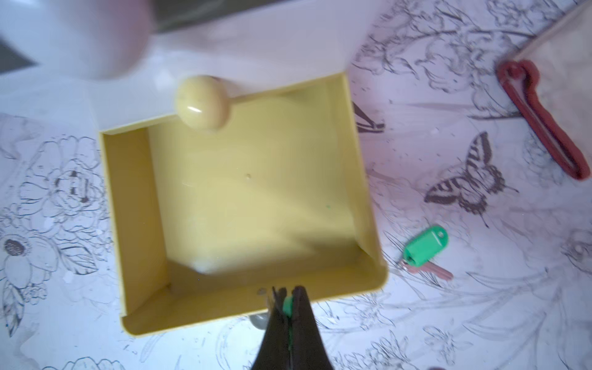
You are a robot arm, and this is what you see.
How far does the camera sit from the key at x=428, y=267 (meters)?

0.204 meters

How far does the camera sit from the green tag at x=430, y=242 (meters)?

0.204 meters

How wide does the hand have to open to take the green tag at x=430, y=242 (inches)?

0.9 inches

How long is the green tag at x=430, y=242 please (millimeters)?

49 millimeters

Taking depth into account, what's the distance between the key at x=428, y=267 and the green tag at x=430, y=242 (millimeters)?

24 millimeters

